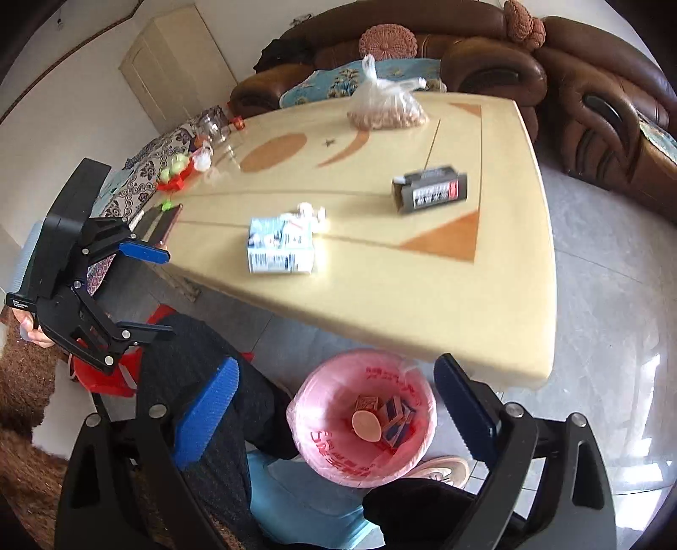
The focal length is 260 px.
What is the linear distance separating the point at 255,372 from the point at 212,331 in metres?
0.12

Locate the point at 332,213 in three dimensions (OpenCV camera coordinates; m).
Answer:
(-0.004, -0.114, 0.401)

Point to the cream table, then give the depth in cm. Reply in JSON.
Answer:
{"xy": [381, 288], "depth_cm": 30.4}

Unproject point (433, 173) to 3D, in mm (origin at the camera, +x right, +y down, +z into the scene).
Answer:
(132, -150, 308)

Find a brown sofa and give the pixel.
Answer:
(487,64)

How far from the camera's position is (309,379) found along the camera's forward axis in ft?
1.53

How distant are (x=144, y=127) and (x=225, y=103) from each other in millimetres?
1403

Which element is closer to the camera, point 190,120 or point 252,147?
point 252,147

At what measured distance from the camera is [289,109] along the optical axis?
33.17 inches

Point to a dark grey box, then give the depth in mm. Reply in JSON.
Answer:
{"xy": [432, 191], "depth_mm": 318}

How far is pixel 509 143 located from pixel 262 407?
0.72 m

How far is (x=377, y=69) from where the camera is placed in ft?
3.30

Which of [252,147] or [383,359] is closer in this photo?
[383,359]

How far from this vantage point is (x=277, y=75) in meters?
1.24

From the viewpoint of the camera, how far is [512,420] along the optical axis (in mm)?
60

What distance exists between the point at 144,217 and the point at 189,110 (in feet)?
7.44

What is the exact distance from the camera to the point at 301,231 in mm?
332

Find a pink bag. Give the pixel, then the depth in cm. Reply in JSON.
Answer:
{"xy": [322, 440], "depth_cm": 45.9}

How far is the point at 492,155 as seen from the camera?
0.37 metres

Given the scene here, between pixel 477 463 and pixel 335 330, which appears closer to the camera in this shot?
pixel 335 330

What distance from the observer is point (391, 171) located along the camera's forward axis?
420 mm
